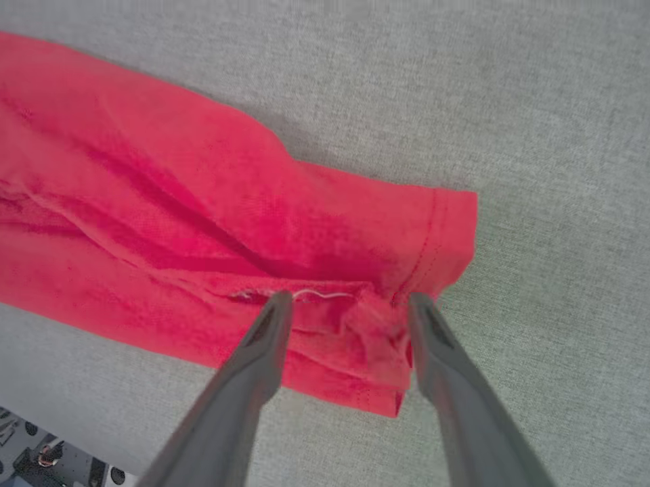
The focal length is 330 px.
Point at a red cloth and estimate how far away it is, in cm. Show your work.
Pixel: (137, 215)
Endpoints: (121, 341), (204, 97)
Apparent span = sqrt((204 - 121)**2 + (341 - 97)**2) = 258 px
Actual span ~ 13.3 cm
Depth = focal length * actual span / apparent span = 330 * 13.3 / 258 = 17.0 cm
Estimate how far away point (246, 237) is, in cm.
14.7
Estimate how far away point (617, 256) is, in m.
0.14
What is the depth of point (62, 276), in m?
0.18
